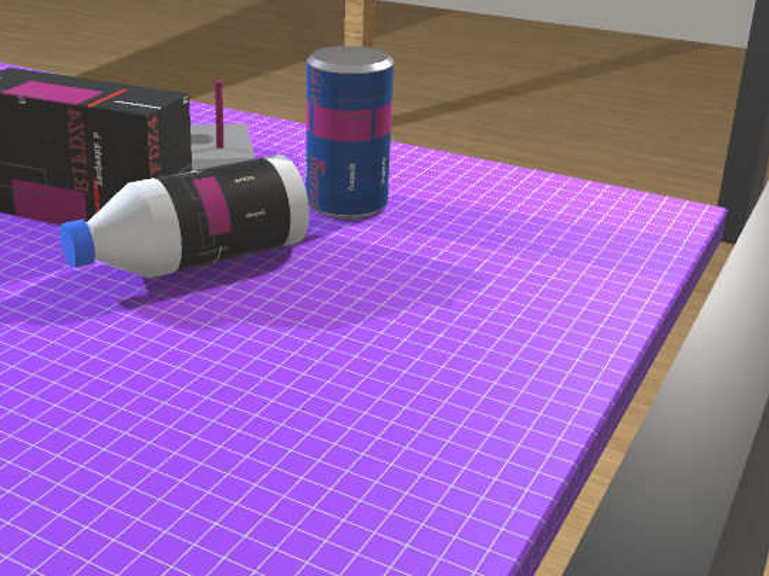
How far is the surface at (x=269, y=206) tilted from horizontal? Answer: 69 deg.
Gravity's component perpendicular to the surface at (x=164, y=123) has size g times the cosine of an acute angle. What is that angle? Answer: 90 deg.
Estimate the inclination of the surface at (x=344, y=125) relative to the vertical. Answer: 0 deg.
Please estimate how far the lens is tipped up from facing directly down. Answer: 63 deg.
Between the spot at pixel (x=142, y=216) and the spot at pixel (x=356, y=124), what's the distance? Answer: 185 mm.
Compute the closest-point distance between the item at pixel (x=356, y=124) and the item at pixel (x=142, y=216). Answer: 43 mm.
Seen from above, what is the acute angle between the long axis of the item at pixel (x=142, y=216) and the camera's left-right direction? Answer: 34 deg.
